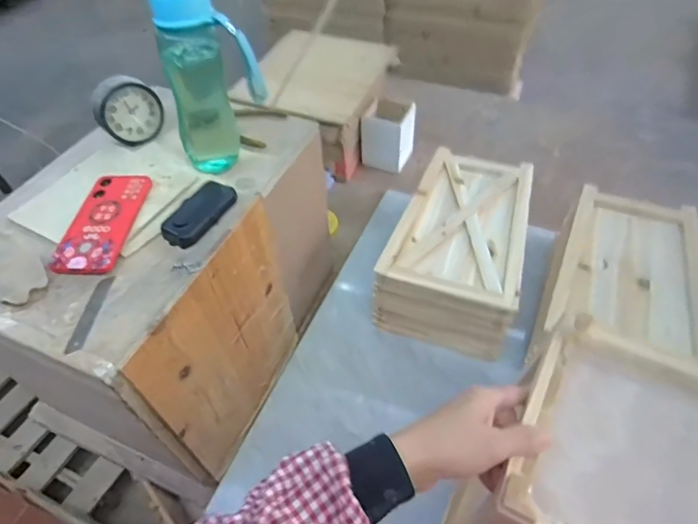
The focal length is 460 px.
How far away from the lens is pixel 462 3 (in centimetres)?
146.7

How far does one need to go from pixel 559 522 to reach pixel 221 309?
440mm

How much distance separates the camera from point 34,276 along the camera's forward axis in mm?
538

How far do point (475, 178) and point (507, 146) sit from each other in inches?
18.31

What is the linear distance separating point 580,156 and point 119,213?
138.9cm

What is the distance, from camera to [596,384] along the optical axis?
421mm

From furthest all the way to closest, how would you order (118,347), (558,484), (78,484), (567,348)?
(78,484) > (118,347) > (567,348) > (558,484)

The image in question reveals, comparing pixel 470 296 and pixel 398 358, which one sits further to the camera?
pixel 398 358

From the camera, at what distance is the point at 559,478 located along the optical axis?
14.68 inches

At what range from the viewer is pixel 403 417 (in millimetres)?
792

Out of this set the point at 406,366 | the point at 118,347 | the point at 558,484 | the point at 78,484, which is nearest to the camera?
the point at 558,484

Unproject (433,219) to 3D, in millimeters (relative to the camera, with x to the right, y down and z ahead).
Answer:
(158, -79, 866)

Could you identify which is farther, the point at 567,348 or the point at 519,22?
the point at 519,22

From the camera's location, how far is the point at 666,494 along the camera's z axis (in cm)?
36.9

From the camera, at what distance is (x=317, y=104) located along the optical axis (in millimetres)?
1103

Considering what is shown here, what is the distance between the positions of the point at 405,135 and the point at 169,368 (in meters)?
0.889

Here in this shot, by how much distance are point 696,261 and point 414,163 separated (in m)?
0.700

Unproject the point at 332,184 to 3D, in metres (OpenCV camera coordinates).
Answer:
(-0.043, -0.198, 1.185)

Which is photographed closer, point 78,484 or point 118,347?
point 118,347

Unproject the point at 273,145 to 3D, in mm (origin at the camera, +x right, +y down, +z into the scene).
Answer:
(-114, -178, 703)

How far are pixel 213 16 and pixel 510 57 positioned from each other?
1287 mm

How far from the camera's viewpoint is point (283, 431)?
772 mm

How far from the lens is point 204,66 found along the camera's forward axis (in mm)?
557
